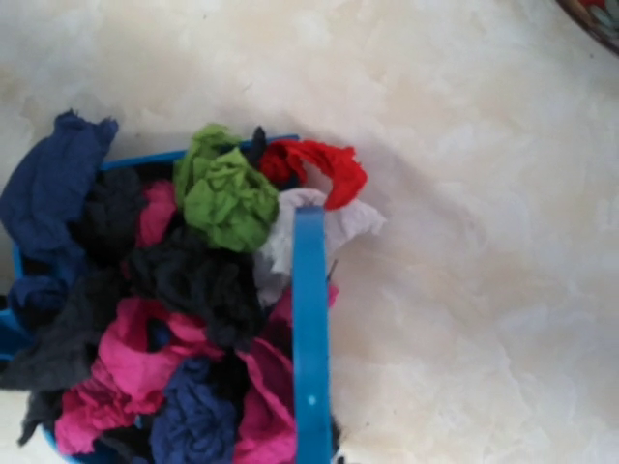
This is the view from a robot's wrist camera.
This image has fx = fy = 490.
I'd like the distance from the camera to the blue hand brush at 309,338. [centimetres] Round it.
12 centimeters.
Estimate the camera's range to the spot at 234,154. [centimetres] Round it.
15 centimeters.
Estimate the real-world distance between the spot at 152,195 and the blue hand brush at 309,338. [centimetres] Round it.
8 centimeters.
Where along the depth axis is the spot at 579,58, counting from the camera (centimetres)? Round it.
20 centimeters.
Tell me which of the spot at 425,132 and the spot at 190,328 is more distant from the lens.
The spot at 425,132.
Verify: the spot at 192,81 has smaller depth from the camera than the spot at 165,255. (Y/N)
N.
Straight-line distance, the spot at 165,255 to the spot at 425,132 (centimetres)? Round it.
12 centimeters.
